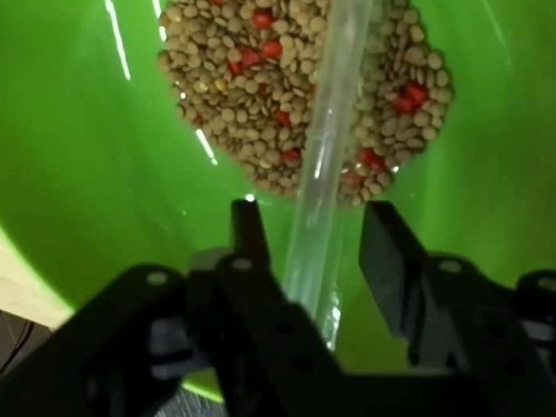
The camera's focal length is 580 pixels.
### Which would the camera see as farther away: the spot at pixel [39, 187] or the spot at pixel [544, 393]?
The spot at pixel [39, 187].

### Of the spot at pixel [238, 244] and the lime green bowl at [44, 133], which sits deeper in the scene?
The lime green bowl at [44, 133].

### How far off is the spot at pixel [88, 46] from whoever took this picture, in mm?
209 mm.

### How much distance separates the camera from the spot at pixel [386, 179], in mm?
224 mm.

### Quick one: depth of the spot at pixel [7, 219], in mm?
196 mm.

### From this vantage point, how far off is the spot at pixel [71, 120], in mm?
214 mm.

